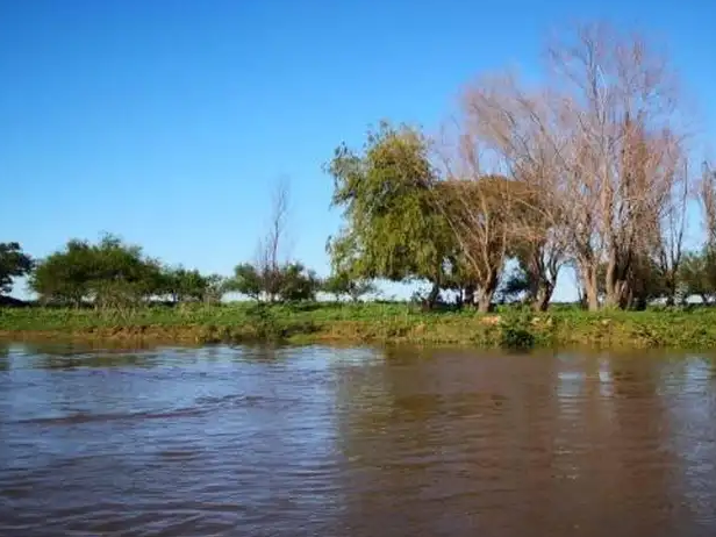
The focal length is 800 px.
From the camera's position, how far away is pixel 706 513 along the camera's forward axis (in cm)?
727

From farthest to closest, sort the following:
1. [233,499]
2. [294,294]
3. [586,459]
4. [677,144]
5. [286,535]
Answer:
[294,294] > [677,144] > [586,459] > [233,499] > [286,535]

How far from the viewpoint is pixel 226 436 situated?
38.2 ft

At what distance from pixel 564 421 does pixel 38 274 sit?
160ft

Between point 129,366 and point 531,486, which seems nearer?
point 531,486

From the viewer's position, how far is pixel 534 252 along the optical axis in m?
40.4

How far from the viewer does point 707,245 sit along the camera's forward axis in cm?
4369

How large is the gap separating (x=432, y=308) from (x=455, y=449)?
35587mm

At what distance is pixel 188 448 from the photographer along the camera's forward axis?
10835mm

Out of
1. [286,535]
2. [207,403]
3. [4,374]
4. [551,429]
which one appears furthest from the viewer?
[4,374]

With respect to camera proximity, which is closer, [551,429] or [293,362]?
[551,429]

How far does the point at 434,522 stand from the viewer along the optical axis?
23.7 feet

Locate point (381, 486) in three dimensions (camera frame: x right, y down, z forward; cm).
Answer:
(27, 225, 859)

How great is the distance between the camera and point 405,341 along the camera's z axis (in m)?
31.3

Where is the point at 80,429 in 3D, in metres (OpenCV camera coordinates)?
(-4.00, 2.31, 12.38)

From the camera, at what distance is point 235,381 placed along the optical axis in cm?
1849

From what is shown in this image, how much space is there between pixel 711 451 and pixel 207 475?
6.12 metres

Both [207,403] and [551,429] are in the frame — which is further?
[207,403]

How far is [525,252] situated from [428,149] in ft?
25.4

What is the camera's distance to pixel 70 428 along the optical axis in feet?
40.9

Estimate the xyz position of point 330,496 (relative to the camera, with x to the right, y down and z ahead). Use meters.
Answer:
(-0.25, 2.23, 8.18)

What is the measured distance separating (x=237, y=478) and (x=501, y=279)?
126ft

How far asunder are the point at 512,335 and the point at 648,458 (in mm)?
18296
